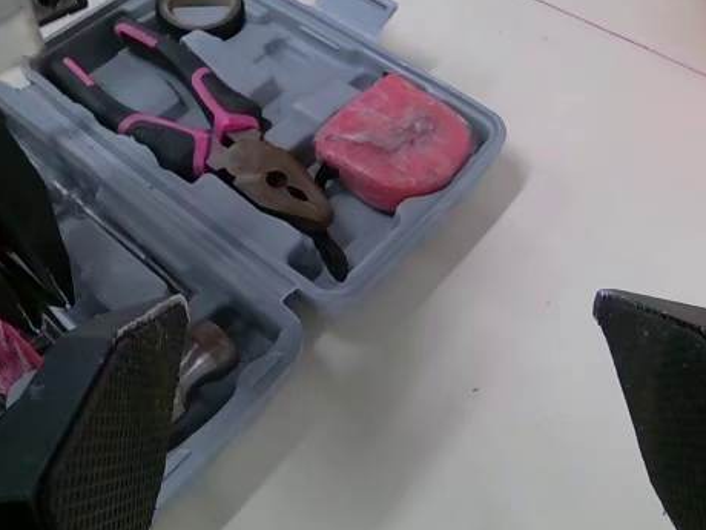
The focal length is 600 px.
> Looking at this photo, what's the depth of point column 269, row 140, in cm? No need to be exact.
approx. 26 cm
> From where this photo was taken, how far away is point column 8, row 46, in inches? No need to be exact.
approx. 4 in
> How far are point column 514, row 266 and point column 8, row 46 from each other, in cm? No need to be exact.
approx. 19 cm
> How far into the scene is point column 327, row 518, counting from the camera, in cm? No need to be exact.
approx. 19 cm
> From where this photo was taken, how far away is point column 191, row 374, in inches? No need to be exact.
approx. 8 in
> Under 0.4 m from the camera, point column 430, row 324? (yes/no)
yes
